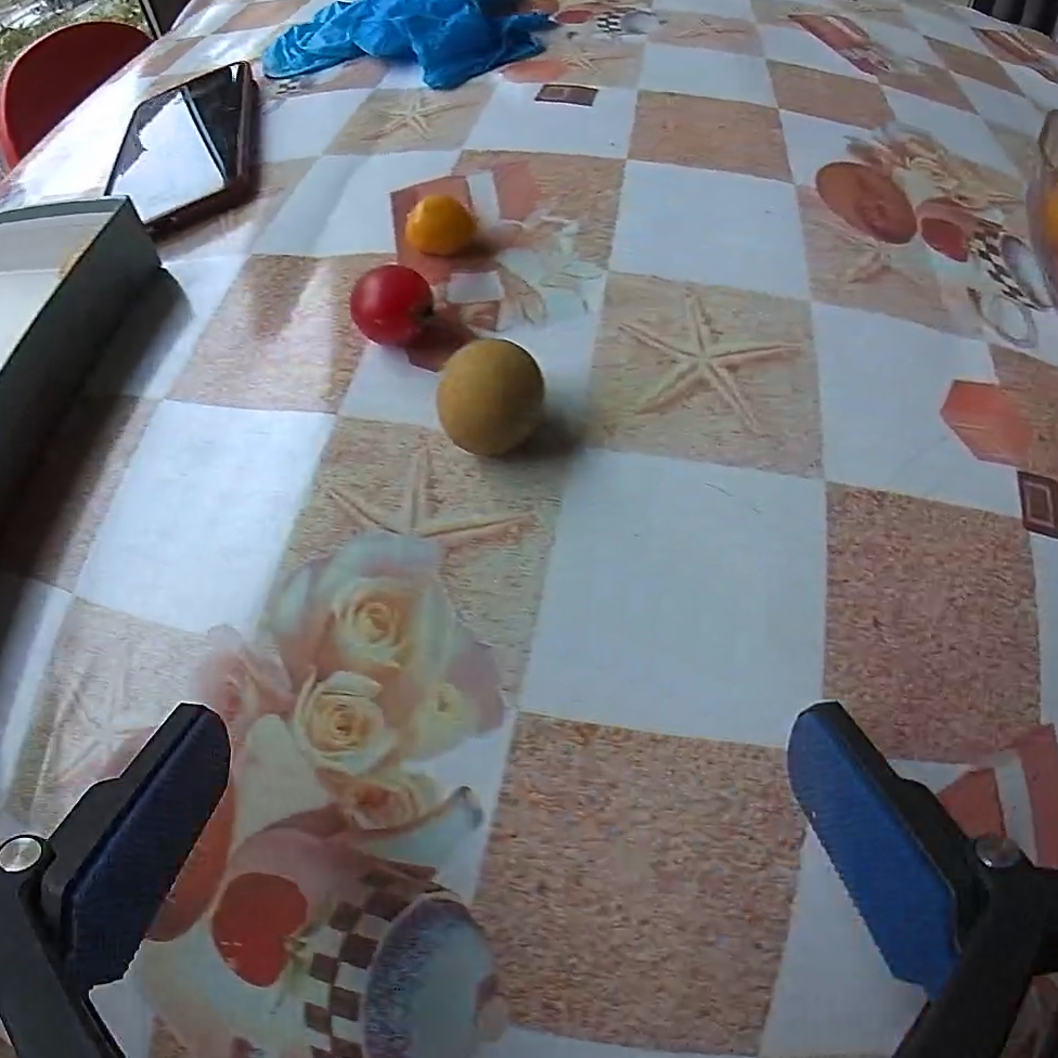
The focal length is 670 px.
0.01 metres: is the round yellow-brown fruit at pixel (489, 388) wider than that? Answer yes or no.
Yes

The red fruit at pixel (392, 300) — how wide is it in reality?
0.022 metres

Would you say the phone at pixel (188, 158) or the red fruit at pixel (392, 300) is farther from the camera?
The phone

Guess how far the small orange fruit at pixel (441, 228) is from the lens.
0.190 metres

